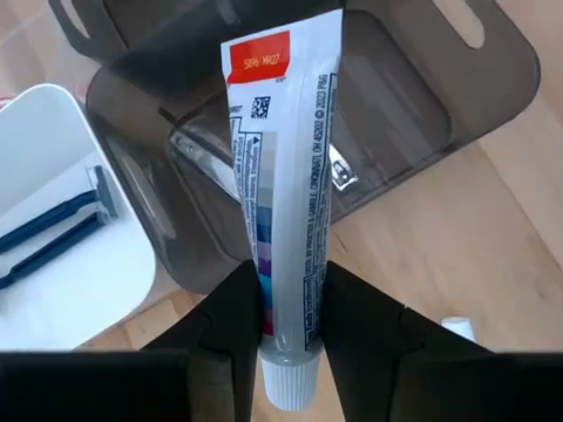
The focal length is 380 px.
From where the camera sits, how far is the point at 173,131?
0.873 feet

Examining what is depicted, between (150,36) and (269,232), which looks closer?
(269,232)

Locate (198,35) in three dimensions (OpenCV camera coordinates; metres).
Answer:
(-0.048, -0.101, 0.217)

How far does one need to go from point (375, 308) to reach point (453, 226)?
0.19 metres

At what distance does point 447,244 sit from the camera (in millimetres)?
241

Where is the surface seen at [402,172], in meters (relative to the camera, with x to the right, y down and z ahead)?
(0.076, -0.024, 0.247)

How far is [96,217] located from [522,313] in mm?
280

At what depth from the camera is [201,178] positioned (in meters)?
0.26

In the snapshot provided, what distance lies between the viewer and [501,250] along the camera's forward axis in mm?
237

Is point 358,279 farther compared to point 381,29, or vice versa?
point 381,29

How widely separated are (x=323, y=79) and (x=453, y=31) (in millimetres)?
167

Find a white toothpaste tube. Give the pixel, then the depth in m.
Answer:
(280, 164), 0.080 m

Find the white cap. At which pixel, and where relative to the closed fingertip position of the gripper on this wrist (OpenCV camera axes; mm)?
(290, 383), offset (0, 23, -14)

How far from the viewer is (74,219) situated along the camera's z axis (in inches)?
10.43

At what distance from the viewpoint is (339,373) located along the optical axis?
86mm

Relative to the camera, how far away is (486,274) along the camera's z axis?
9.31 inches

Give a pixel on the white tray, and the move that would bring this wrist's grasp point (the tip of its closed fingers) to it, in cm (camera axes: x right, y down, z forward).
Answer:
(53, 129), offset (-14.7, -7.2, 12.1)

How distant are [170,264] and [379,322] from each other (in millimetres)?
143

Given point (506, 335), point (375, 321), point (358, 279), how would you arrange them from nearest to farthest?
1. point (375, 321)
2. point (358, 279)
3. point (506, 335)

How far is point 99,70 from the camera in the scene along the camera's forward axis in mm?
196
